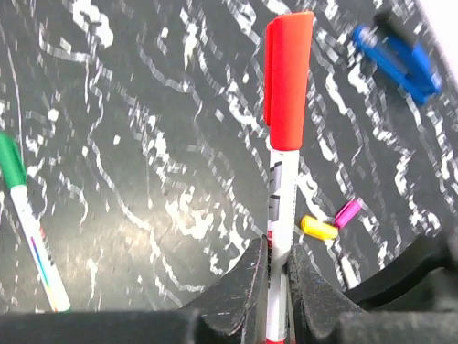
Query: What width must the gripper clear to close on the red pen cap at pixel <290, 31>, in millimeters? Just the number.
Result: 13
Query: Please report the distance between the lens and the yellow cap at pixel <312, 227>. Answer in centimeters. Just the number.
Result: 37.3
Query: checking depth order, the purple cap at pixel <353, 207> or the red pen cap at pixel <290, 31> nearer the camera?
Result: red pen cap
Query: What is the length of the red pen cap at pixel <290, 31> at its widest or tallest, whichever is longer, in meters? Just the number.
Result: 0.040
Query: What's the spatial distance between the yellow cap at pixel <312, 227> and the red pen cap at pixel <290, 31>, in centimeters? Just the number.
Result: 28.3
